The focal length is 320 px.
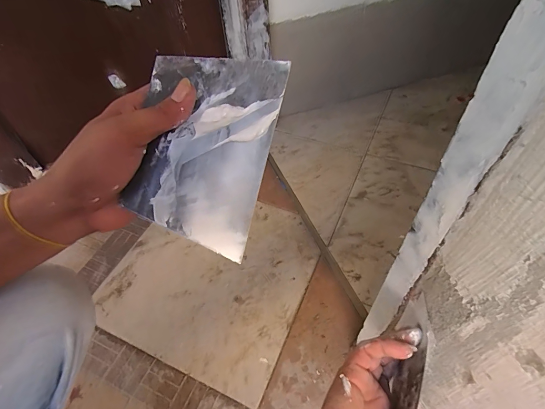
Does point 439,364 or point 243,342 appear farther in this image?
point 243,342

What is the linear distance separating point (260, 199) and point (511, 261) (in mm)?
635

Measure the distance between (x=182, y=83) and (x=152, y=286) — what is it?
0.536 metres

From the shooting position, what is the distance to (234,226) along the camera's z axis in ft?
0.774

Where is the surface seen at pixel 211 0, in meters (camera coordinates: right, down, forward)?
(-0.120, -0.399, 0.632)

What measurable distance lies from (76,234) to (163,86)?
0.427 feet

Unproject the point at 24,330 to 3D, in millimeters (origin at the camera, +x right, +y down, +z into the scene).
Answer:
(-205, 104, 267)

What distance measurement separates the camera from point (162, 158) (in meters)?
0.242

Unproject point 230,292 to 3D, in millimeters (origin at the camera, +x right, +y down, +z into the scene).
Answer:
(-84, 178, 651)

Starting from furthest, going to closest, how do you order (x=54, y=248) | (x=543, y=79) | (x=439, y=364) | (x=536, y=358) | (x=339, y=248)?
(x=339, y=248) > (x=439, y=364) > (x=54, y=248) > (x=536, y=358) > (x=543, y=79)

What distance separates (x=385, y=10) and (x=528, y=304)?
834 mm

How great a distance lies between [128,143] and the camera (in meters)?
0.213

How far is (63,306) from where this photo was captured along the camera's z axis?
0.291m

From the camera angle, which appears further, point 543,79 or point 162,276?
point 162,276

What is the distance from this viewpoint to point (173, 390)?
54.6 cm

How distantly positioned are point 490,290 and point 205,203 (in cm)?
19.6

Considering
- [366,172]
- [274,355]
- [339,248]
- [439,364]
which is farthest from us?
[366,172]

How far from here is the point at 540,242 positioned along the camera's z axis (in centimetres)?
16.0

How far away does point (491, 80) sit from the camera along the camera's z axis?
0.565ft

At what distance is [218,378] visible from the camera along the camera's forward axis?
55.3 cm

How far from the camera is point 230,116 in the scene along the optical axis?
0.769 ft

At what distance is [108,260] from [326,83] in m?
0.754

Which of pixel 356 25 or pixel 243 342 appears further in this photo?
pixel 356 25
